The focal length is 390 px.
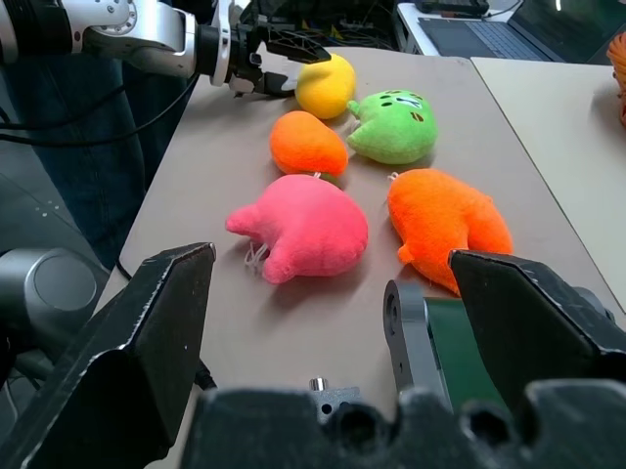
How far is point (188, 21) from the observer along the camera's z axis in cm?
38.2

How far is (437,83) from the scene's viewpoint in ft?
1.73

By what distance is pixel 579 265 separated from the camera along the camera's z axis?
34.0 centimetres

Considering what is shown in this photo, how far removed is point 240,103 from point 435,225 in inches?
11.46

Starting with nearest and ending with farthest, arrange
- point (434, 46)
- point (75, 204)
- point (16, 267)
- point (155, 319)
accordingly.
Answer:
point (155, 319) → point (16, 267) → point (75, 204) → point (434, 46)

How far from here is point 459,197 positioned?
11.75 inches

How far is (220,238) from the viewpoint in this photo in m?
0.32

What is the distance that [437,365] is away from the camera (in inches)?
7.31

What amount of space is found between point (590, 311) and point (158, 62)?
1.375ft

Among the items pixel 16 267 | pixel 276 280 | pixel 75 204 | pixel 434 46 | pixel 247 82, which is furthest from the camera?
pixel 434 46

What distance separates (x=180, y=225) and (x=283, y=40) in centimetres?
22.1

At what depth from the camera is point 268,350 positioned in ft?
0.87

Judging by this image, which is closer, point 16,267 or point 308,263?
point 308,263

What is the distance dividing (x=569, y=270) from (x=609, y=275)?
0.03 m

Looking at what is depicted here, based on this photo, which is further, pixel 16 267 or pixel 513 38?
pixel 513 38

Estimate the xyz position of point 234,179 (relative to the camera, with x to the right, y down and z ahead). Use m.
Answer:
(-0.071, -0.052, 0.373)

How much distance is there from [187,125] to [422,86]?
0.31m

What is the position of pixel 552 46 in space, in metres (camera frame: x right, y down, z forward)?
(0.553, -0.423, 0.863)

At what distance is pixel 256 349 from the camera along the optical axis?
0.869ft

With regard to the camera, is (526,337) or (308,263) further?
(308,263)

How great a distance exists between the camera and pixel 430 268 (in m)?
0.28

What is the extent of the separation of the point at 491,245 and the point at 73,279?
0.38 meters

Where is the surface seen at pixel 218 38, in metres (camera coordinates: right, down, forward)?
(-0.091, -0.199, 0.391)
